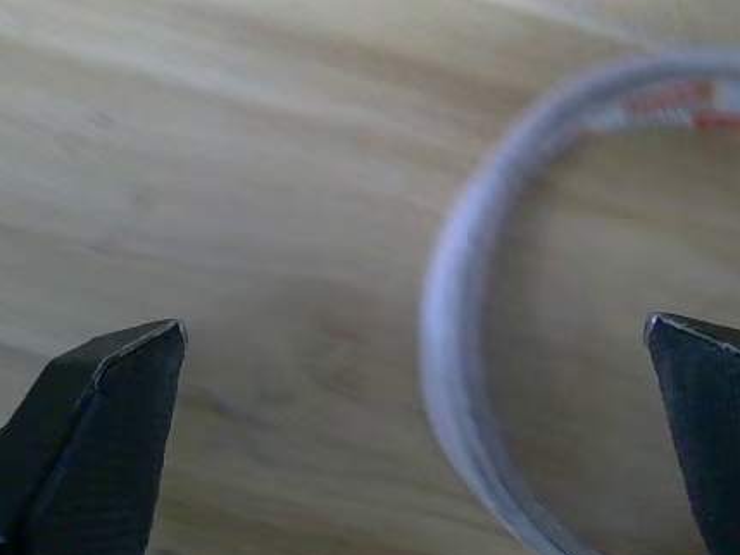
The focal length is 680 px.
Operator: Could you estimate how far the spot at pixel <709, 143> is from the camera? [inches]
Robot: 5.1
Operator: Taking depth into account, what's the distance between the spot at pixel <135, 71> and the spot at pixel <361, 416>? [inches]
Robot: 2.9
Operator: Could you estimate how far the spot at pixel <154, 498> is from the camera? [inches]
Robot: 3.4
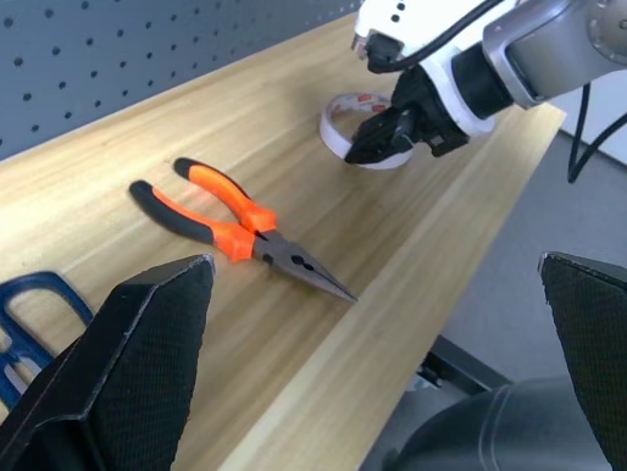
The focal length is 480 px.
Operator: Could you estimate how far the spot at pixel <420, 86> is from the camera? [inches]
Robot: 12.6
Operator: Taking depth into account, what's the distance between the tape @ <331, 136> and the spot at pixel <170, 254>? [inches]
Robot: 6.8
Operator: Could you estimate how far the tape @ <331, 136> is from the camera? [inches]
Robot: 16.0
